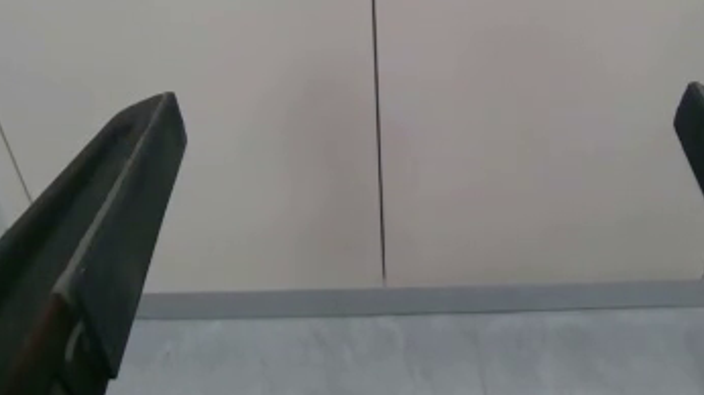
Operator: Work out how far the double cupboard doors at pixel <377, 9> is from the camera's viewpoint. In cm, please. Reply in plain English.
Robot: The z-distance from the camera to the double cupboard doors at pixel <377, 9> is 57.8 cm.
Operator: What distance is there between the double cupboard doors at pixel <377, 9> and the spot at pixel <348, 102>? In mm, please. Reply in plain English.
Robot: The segment joining the double cupboard doors at pixel <377, 9> and the spot at pixel <348, 102> has a length of 104 mm.
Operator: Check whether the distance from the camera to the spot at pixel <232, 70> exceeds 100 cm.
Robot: No
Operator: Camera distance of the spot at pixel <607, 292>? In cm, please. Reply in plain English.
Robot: Seen from the camera, the spot at pixel <607, 292> lies at a depth of 88.4 cm.
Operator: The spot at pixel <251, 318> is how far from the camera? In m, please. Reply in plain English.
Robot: The distance from the camera to the spot at pixel <251, 318> is 0.919 m.
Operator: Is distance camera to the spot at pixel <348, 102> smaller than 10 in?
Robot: No
